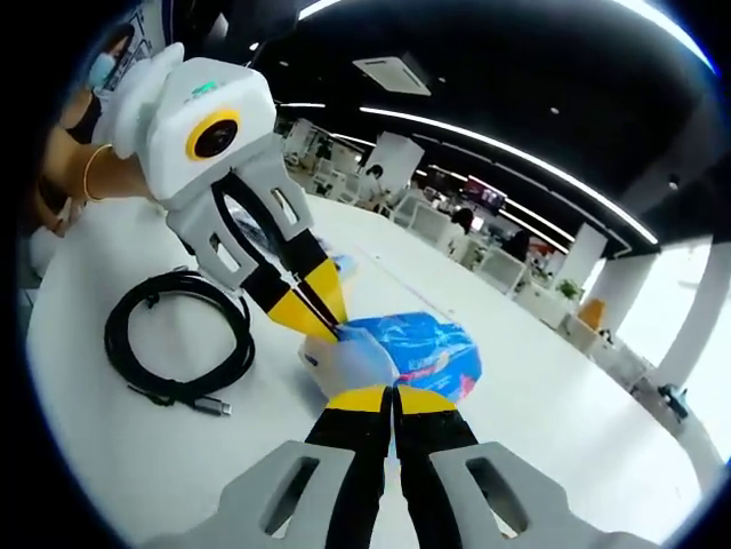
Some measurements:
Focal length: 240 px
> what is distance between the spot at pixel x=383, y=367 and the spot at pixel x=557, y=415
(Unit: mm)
Estimated: 342 mm.
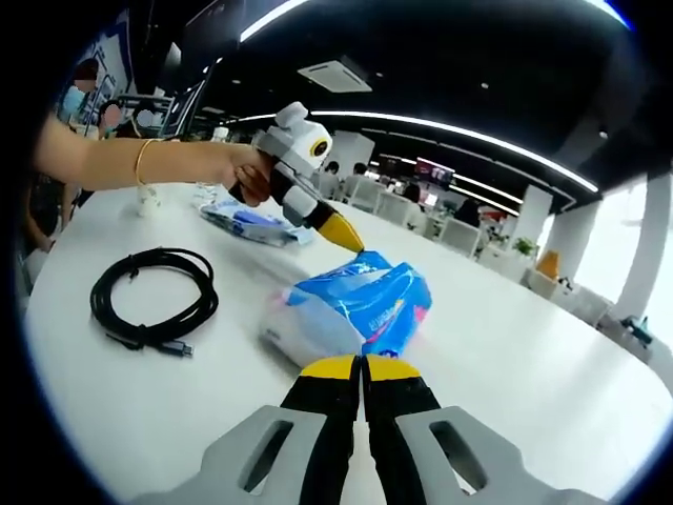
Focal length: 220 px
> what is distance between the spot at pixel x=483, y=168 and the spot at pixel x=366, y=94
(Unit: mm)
Estimated: 3191 mm.
